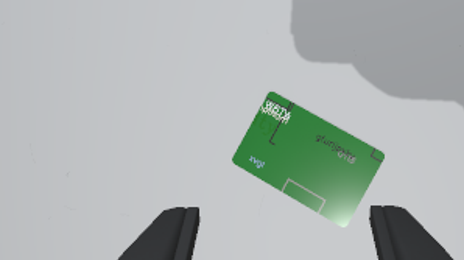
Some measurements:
In the end effector frame, the vertical misalignment between the approach axis and point (81,243) is 17.7 centimeters down.
Along where the gripper points, the separation between its tips and the card at (309,159) is 20.2 centimeters.
The along-axis distance from the fingertips to point (312,179) works out to 19.5 centimeters.
The depth of point (81,243) is 36.6 centimeters.
